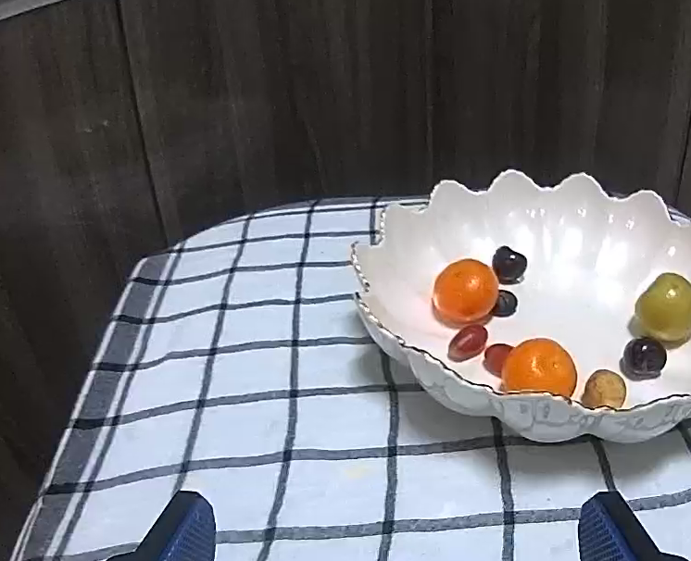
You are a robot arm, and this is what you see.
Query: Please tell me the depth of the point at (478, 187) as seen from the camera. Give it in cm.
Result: 81.8 cm
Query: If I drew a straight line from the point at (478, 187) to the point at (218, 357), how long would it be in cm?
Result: 54.6 cm
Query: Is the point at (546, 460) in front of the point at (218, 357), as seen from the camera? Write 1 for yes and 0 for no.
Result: 1
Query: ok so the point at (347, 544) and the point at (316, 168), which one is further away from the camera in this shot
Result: The point at (316, 168)
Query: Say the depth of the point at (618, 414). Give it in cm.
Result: 24.1 cm
